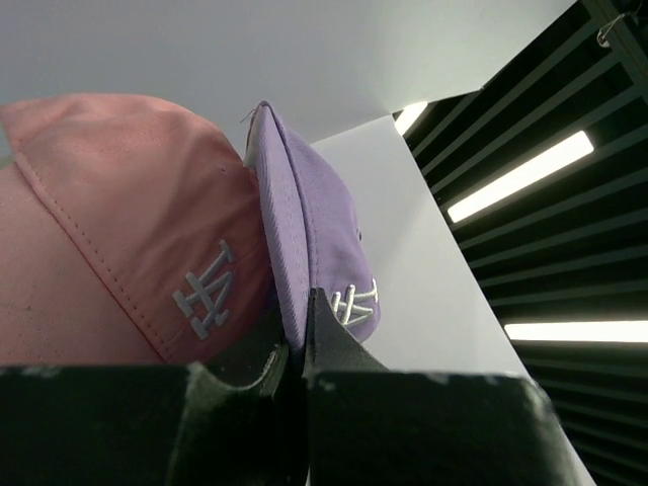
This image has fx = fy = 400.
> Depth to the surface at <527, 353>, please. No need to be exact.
About 2.7 m
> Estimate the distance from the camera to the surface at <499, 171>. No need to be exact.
About 2.3 m
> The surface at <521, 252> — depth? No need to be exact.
About 2.4 m
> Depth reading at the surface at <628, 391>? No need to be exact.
About 2.1 m
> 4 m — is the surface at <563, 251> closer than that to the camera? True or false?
True
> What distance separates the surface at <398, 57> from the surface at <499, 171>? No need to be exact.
About 1.9 m
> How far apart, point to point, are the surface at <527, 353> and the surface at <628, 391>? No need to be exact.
About 0.6 m
